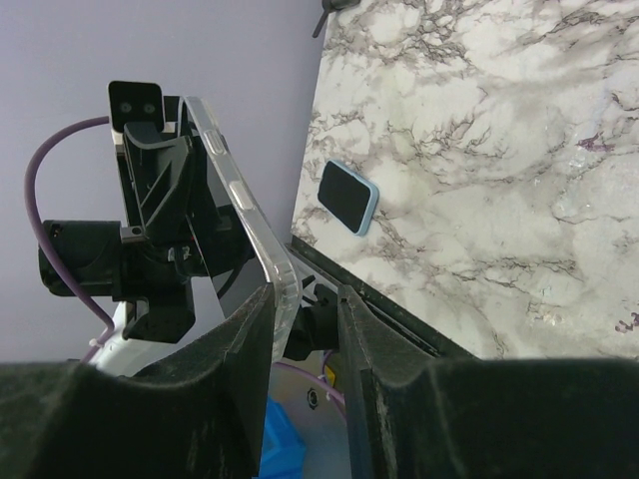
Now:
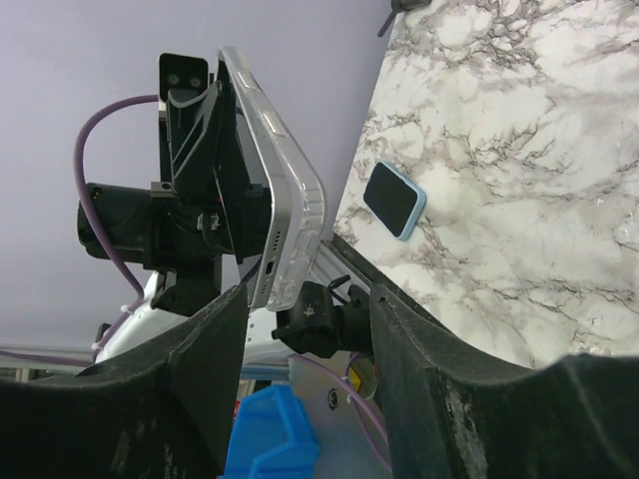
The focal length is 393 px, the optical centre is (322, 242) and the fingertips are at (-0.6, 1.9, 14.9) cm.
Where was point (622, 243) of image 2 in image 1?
[560, 218]
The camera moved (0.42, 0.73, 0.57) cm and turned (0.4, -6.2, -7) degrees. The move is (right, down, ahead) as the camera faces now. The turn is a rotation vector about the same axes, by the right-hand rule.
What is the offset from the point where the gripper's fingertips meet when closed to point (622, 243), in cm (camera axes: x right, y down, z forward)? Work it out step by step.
Same point in image 1: (560, 218)
Lens distortion: small
Corrected for the turn = (560, 218) rotated by (-0.4, 6.2, 7) degrees = (623, 253)
Shift in y = 253 - 243 = 10 px
Pixels from centre = 253 - 242 = 11 px
Depth = (focal length × move down - pixels from centre × move ahead) / shift = (393 × 0.73 - 11 × 0.57) / 10 = (286.89 - 6.27) / 10 = 280.62 / 10 = 28.1 cm
Right of the camera ≈ 21.8 cm
Down from the camera ≈ 0.1 cm
Offset = (right, down, depth) - fingertips = (21.8, 0.1, 28.1) - (-0.6, 1.9, 14.9) = (22.4, -1.8, 13.2) cm
If I closed now, would that point be between the fingertips? no
